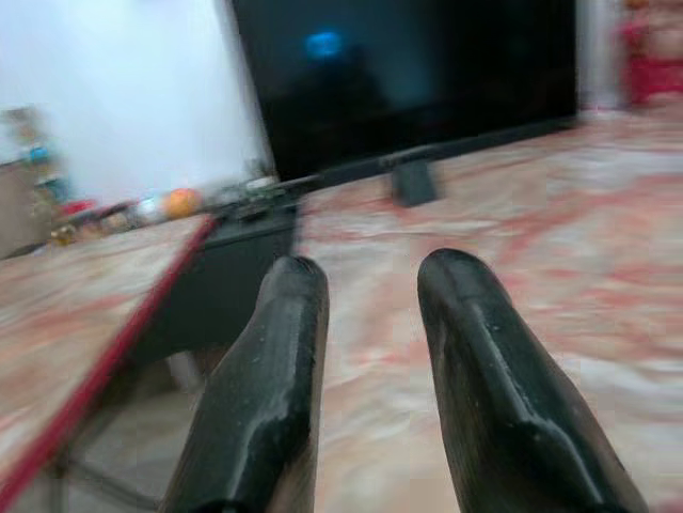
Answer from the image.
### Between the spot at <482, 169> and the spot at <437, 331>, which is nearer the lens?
spot at <437, 331>

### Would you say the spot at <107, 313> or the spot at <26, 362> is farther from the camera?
spot at <107, 313>

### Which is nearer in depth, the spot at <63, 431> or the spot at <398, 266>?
spot at <63, 431>

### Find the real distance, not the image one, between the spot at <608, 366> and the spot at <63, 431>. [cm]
43.0

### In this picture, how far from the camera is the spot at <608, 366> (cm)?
27.2

